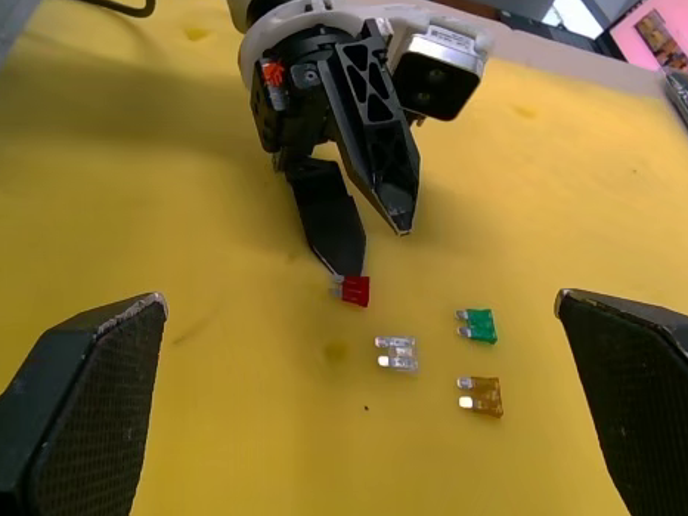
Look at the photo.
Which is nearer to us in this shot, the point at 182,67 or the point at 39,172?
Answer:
The point at 39,172.
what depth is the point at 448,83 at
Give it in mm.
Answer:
279 millimetres.
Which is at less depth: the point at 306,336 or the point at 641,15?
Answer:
The point at 306,336.
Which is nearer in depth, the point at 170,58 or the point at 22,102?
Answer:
The point at 22,102.
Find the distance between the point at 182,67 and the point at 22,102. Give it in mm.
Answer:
97 millimetres.
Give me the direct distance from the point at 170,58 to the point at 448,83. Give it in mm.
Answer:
177 millimetres.
